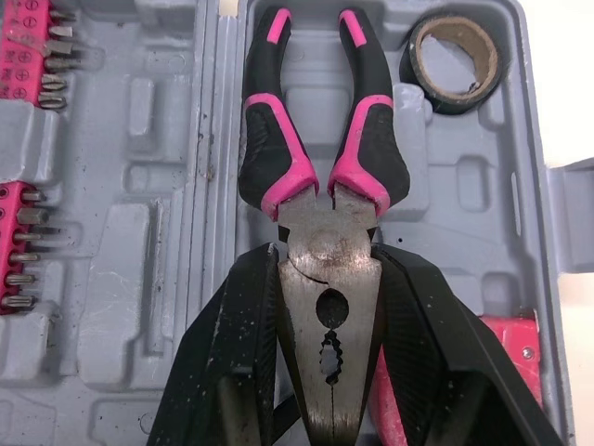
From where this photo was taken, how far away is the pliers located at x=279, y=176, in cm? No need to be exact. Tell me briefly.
Maybe 10 cm.
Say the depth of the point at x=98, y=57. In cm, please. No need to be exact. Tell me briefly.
It's about 15 cm away.
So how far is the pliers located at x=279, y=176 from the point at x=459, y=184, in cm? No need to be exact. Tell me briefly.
Straight line: 8 cm.
